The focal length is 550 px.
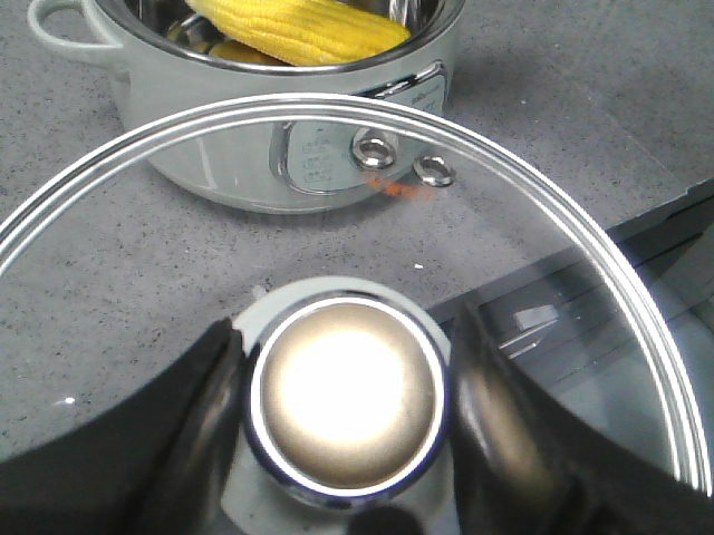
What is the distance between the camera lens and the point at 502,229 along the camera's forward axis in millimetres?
406

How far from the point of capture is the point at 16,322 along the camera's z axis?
0.333 meters

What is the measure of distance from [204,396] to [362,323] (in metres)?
0.035

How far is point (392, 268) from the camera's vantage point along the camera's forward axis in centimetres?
37.9

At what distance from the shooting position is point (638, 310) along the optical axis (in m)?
0.186

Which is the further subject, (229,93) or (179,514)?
(229,93)

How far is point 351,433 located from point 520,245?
1.052 ft

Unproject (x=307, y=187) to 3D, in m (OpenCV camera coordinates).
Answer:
(-0.031, -0.034, 0.334)

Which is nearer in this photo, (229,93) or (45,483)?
(45,483)

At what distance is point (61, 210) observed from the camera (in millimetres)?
174

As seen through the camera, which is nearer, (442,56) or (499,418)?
(499,418)

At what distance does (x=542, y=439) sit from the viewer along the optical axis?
79 millimetres

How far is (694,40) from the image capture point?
569 millimetres

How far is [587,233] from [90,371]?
27.8cm

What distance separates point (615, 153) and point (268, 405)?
1.443ft

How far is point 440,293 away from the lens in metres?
0.370

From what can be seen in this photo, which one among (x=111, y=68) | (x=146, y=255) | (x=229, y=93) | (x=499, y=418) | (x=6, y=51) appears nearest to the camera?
(x=499, y=418)

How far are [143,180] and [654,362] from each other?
1.149ft

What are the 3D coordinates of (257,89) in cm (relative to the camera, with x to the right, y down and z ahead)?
(-5.3, -8.1, 29.1)

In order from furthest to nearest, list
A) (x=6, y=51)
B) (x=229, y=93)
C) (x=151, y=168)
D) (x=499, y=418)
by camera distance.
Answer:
1. (x=6, y=51)
2. (x=151, y=168)
3. (x=229, y=93)
4. (x=499, y=418)

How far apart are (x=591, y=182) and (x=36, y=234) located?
39.6 cm

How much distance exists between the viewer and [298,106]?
0.675ft

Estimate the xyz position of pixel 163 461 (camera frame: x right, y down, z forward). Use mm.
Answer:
(-26, 29, 73)
